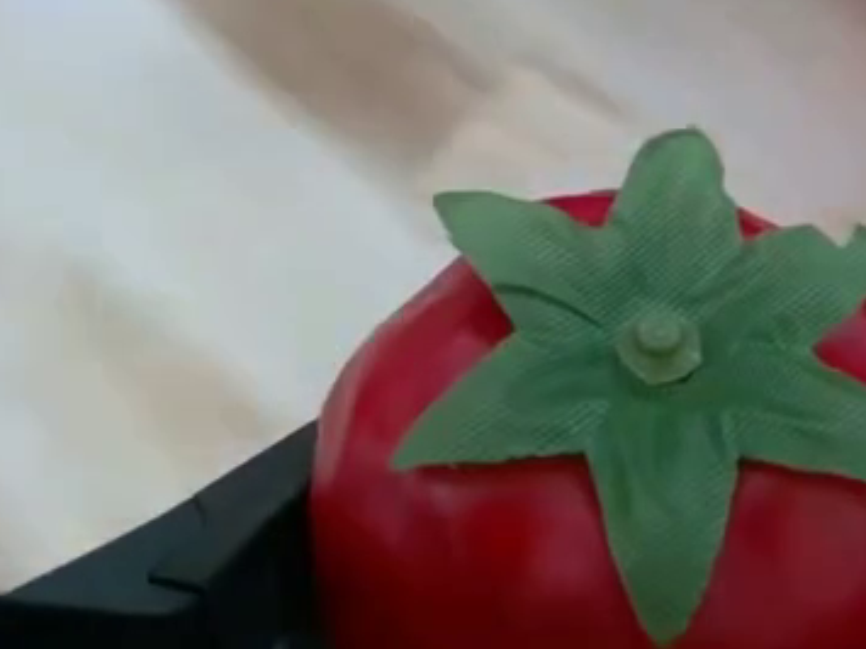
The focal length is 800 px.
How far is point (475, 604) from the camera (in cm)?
6.4
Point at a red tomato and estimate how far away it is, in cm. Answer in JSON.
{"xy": [485, 630], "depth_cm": 6.4}
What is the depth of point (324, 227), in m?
0.15
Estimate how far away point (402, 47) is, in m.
0.15
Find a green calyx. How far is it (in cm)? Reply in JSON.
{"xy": [658, 375], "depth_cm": 6.7}
